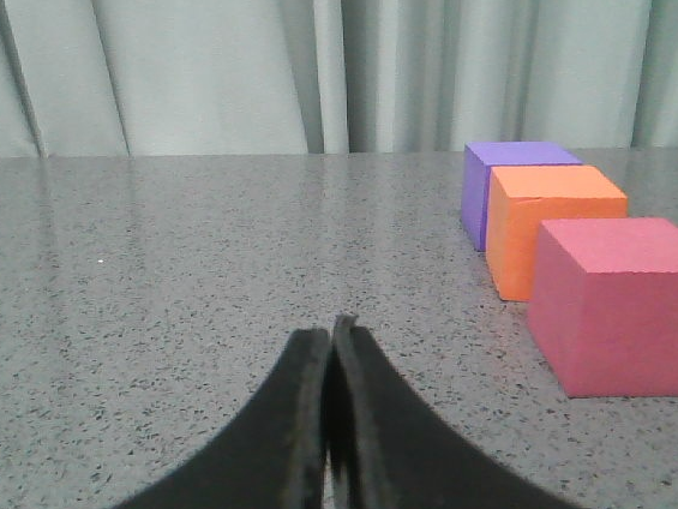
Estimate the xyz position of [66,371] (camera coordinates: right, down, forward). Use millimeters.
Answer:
(-126, 54, 274)

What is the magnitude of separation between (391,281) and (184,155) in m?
0.365

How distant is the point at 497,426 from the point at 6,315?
0.260m

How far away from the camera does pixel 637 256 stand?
24.3 cm

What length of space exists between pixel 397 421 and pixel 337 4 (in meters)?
0.578

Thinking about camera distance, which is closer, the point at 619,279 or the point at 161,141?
the point at 619,279

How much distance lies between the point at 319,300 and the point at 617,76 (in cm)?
46.0

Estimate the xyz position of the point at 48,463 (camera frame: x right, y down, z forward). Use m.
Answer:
(-0.107, 0.077, 0.220)

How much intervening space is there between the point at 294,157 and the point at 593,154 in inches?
12.23

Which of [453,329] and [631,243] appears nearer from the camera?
[631,243]

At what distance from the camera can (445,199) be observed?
490mm

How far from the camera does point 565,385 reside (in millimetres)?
254

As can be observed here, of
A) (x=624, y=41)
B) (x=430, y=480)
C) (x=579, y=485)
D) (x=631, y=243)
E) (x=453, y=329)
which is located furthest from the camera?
(x=624, y=41)

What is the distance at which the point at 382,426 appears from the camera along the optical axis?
0.081m

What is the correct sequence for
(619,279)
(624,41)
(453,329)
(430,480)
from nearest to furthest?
(430,480)
(619,279)
(453,329)
(624,41)

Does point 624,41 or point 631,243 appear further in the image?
point 624,41

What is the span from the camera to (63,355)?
28.5 centimetres

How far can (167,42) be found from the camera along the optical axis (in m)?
0.598

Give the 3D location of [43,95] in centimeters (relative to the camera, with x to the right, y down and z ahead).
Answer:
(-30.4, -16.4, 59.9)

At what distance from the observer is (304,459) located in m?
0.075

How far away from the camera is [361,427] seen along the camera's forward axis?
8.2 centimetres

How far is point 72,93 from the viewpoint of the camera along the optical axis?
60.0 cm

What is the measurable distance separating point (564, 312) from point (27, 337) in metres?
0.258
